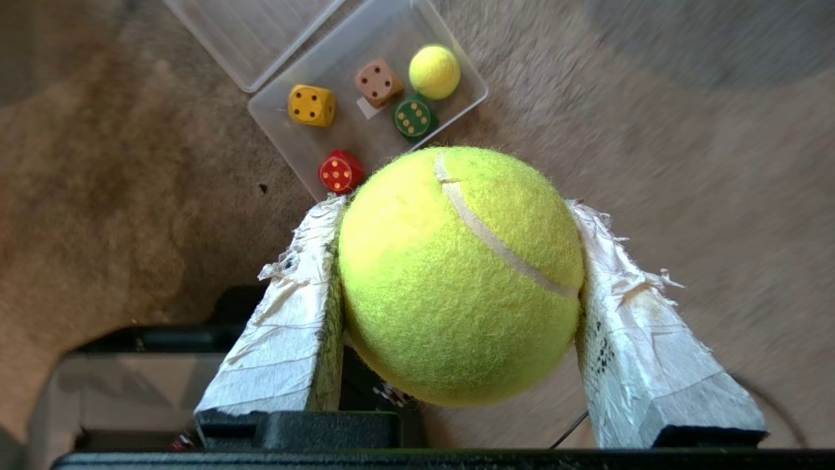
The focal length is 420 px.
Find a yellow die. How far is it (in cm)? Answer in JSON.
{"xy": [311, 108], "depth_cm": 56.5}
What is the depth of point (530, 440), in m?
0.71
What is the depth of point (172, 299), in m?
0.72
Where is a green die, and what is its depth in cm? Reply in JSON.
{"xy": [415, 121], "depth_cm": 55.6}
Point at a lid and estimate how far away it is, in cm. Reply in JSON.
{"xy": [250, 31], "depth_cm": 60.4}
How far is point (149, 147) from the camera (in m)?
0.66
